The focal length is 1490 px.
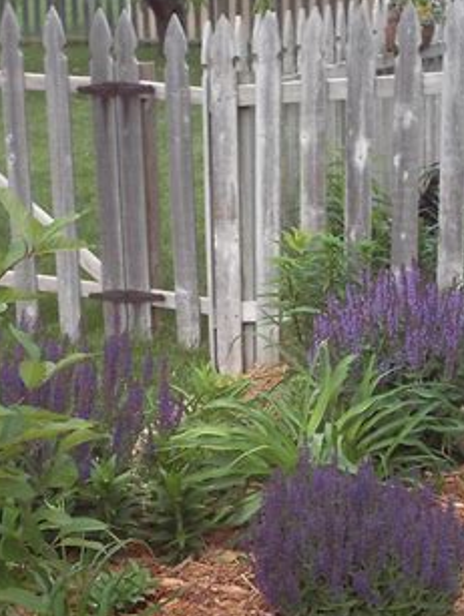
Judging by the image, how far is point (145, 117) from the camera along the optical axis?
7090 millimetres

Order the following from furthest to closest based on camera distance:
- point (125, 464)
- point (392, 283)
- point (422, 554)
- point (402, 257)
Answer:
point (402, 257) > point (392, 283) > point (125, 464) > point (422, 554)

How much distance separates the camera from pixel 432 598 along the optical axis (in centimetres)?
381

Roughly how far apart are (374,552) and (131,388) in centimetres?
124

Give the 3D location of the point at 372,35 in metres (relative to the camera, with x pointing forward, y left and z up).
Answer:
(6.32, -0.59, 1.14)

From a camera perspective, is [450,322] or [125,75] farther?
[125,75]

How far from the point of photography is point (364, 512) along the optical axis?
3.82 metres

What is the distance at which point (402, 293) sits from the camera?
5279 mm

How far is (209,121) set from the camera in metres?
6.65

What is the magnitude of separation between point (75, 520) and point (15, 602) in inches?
21.8

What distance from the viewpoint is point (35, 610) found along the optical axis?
10.9ft

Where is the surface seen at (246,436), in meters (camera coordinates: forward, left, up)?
(4.56, -0.04, -0.40)

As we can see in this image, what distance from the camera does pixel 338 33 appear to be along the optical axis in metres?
8.01

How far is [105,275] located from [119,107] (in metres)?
0.79

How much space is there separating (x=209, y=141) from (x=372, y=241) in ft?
2.87

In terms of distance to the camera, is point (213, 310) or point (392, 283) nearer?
point (392, 283)

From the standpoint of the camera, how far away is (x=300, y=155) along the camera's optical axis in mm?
6605

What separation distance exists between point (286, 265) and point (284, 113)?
83cm

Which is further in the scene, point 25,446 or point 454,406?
point 454,406

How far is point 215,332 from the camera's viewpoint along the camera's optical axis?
6734 millimetres

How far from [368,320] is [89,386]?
45.7 inches

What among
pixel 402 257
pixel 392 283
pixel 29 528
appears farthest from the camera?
pixel 402 257

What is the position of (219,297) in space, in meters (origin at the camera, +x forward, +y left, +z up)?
(6.68, 0.05, 0.04)
